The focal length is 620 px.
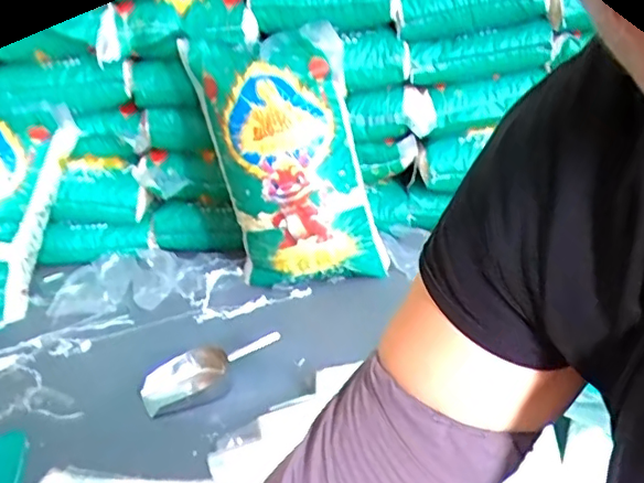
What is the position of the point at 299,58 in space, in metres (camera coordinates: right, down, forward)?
(-0.054, -0.433, 1.476)

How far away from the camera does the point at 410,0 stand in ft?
4.953

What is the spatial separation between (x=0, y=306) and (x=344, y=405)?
136.0 cm

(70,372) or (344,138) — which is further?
(344,138)

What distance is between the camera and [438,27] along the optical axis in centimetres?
153.4

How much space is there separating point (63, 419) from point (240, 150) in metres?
0.683

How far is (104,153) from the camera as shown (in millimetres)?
1758

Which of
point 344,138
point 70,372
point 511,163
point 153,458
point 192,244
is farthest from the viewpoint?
point 192,244

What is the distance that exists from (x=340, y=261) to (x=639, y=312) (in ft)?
4.056

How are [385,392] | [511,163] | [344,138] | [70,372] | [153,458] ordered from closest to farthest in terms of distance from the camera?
[511,163] < [385,392] < [153,458] < [70,372] < [344,138]

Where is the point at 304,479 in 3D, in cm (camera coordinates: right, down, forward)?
(-0.9, 12.8, 33.6)

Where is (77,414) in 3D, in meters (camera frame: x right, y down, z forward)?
(-0.434, 0.307, 1.105)

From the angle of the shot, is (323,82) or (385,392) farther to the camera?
(323,82)

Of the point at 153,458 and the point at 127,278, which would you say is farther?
the point at 127,278

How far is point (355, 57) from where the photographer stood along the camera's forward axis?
1556 millimetres

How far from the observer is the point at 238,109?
1.440 m

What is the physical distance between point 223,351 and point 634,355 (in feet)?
3.462

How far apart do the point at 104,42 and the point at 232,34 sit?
35.9 cm

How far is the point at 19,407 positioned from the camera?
1.142 meters

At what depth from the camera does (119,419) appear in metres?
1.084

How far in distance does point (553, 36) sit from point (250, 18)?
2.433 feet

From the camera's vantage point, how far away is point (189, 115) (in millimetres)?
1622

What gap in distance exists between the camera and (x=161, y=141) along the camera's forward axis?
5.420 feet
